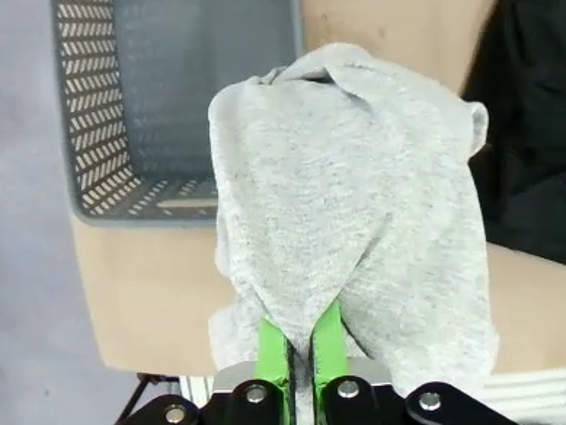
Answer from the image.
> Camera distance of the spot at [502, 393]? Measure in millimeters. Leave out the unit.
776
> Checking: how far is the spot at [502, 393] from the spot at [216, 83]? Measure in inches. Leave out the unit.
25.8
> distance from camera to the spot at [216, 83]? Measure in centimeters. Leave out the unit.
53.0
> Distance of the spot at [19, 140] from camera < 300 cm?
Yes
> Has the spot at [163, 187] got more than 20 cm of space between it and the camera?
Yes
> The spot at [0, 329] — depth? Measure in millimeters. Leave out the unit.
1808
